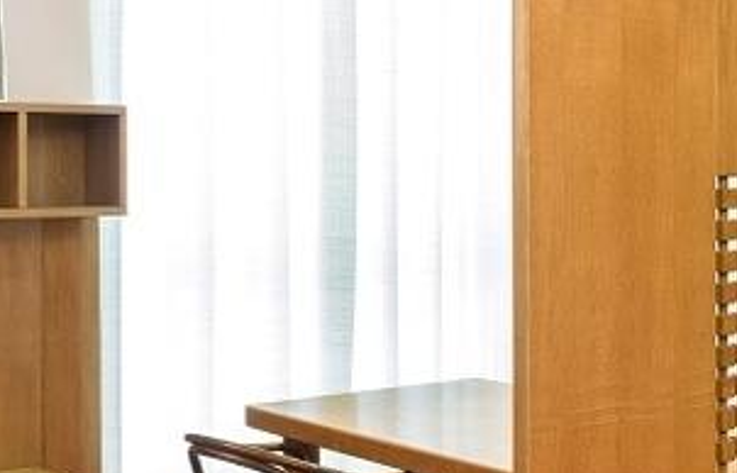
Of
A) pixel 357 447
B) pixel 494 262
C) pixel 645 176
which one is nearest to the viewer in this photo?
pixel 645 176

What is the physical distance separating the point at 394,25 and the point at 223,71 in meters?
0.83

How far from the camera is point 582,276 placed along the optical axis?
7.21 feet

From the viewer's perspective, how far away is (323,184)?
5.75 metres

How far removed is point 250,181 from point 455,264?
1134mm

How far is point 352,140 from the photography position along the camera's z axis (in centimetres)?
581

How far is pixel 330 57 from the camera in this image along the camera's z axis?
18.8 feet

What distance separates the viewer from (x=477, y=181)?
627 cm

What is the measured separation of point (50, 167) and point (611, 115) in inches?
128

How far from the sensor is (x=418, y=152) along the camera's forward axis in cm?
606

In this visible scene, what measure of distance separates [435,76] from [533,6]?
395cm

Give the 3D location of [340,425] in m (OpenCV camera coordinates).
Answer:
(-0.07, 0.46, 3.53)

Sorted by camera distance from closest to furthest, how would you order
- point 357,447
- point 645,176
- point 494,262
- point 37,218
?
point 645,176, point 357,447, point 37,218, point 494,262

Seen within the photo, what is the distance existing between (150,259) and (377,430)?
6.83 feet

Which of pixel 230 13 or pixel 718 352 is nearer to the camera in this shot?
pixel 718 352

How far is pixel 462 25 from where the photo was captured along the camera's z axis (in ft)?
20.2

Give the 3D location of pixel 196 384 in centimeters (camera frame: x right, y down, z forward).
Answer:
(-64, 55, 542)

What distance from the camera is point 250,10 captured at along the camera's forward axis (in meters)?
5.50

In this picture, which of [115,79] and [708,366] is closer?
[708,366]

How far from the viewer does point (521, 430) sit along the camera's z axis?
7.11ft

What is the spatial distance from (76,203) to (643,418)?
10.7 ft

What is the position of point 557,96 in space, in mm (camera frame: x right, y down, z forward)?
(282, -209, 2160)

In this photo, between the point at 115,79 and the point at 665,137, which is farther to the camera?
the point at 115,79
